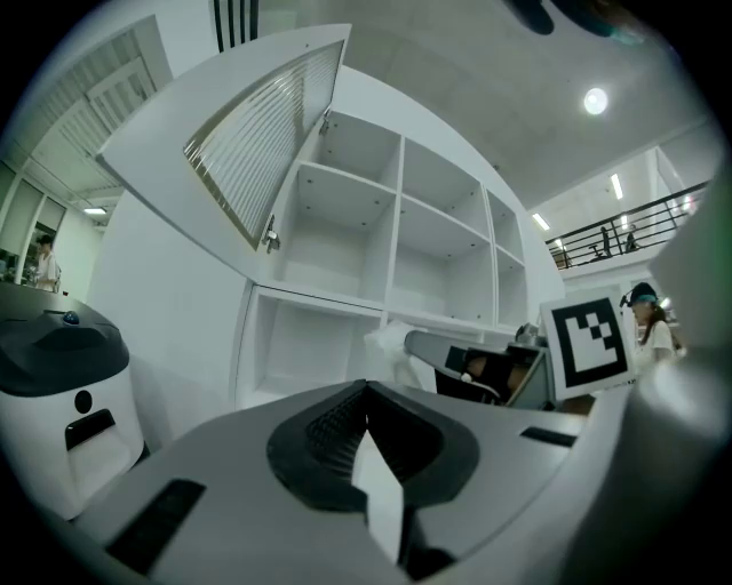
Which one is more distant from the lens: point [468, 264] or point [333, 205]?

Point [468, 264]

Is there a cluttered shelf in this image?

No

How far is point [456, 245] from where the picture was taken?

62.3 centimetres

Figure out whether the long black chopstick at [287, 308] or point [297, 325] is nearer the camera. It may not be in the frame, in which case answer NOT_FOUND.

NOT_FOUND

